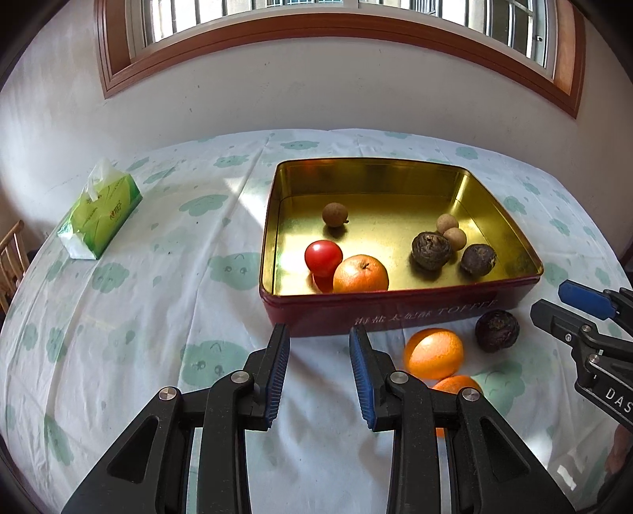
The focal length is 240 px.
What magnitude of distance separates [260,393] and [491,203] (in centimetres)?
28.1

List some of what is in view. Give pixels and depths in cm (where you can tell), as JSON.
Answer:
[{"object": "tomato", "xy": [323, 258], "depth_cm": 18.9}, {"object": "green tissue pack", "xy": [99, 212]}, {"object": "red tin", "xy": [396, 312], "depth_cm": 15.4}]

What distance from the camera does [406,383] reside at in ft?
0.241

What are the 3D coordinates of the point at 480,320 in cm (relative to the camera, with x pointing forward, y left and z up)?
(16.2, -13.1, -4.3)

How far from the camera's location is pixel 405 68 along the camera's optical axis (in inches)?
16.22

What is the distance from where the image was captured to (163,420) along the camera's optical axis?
0.051 m

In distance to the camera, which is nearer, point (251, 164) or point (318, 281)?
point (318, 281)

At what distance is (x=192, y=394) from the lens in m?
0.070

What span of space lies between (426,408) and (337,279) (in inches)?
4.76

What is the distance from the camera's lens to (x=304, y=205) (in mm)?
274

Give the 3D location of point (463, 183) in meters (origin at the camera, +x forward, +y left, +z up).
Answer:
(0.262, -0.188, 0.109)

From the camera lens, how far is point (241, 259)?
224 mm

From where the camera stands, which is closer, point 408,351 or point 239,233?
point 408,351

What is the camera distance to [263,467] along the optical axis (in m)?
0.112

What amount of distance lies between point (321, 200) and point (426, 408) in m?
0.252

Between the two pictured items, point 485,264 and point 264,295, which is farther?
point 485,264

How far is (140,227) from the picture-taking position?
0.266 m

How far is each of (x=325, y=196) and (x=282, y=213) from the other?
5.8 cm
